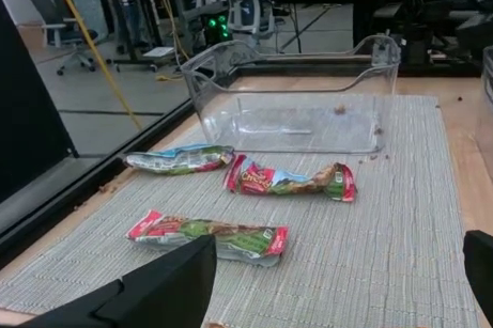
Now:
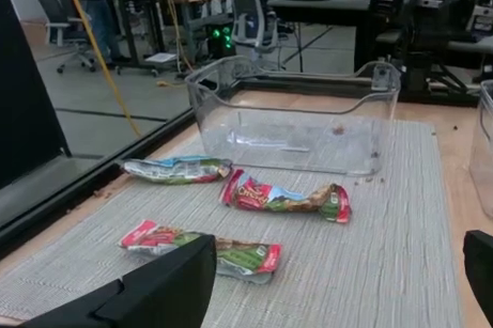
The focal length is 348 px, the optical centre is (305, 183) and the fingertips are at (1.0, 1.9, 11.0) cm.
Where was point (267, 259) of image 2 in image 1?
[274, 241]
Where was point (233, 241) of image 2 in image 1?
[239, 226]
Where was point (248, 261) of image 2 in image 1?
[255, 244]
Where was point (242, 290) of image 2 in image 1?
[251, 273]
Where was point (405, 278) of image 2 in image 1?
[415, 252]
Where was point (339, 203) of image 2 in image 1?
[344, 182]
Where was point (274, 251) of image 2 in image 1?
[280, 234]
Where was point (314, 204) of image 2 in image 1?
[319, 184]
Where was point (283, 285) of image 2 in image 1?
[292, 267]
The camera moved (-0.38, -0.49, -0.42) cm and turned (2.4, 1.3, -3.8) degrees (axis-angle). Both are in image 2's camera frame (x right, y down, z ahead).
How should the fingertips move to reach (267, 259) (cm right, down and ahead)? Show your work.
Same point in image 1: (274, 241)
Lens distortion: small
Without the rotation = (274, 241) rotated by (-2.4, -1.3, 3.8) degrees = (261, 254)
Disparity in x = 261 - 267 = -6 px, too small to triangulate
Estimated depth ≈ 28.2 cm
Right of the camera = (x - centre x) · depth / focal length = (267 - 305) · 28.2 / 348 = -3.1 cm
Down from the camera = (y - centre y) · depth / focal length = (259 - 183) · 28.2 / 348 = 6.2 cm
Offset = (right, down, depth) - fingertips = (-3.1, 6.2, 28.2) - (1.0, 1.9, 11.0) = (-4.1, 4.3, 17.2) cm
Would the fingertips close on that exact spot? no
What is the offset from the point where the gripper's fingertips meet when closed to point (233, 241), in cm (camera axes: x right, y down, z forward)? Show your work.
Same point in image 1: (239, 226)
Lens distortion: small
Without the rotation = (239, 226) rotated by (-2.4, -1.3, 3.8) degrees = (227, 236)
Disparity in x = 227 - 233 = -6 px, too small to triangulate
Estimated depth ≈ 29.1 cm
Right of the camera = (x - centre x) · depth / focal length = (233 - 305) · 29.1 / 348 = -6.0 cm
Down from the camera = (y - centre y) · depth / focal length = (241 - 183) · 29.1 / 348 = 4.9 cm
Offset = (right, down, depth) - fingertips = (-6.0, 4.9, 29.1) - (1.0, 1.9, 11.0) = (-7.0, 3.0, 18.1) cm
Would the fingertips close on that exact spot? no
